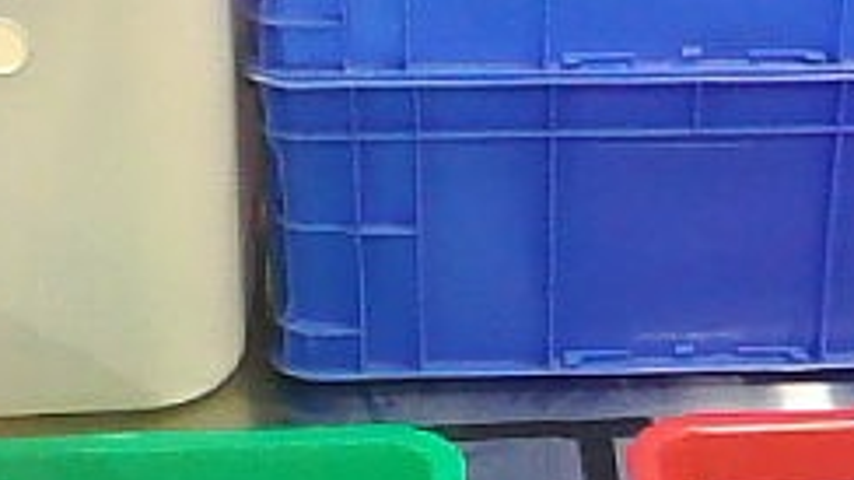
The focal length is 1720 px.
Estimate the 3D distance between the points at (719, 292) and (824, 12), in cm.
15.1
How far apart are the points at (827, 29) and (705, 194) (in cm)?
9.9
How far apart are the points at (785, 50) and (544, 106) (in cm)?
11.6
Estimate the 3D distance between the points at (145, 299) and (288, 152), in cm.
9.6
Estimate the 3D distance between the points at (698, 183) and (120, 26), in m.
0.279
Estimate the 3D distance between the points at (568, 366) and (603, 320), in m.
0.029
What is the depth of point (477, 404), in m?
0.872
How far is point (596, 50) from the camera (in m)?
0.806
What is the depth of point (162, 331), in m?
0.816
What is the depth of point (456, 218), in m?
0.836
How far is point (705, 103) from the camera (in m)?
0.817
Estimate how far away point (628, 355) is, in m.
0.872
